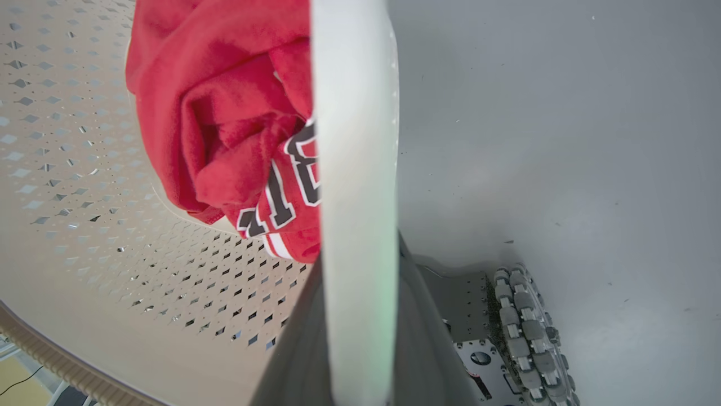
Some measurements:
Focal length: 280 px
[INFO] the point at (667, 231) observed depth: 339 mm
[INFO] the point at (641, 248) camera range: 356 mm
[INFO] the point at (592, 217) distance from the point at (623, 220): 34 mm
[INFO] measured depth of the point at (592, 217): 372 mm
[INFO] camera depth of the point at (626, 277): 376 mm
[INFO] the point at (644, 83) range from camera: 304 mm
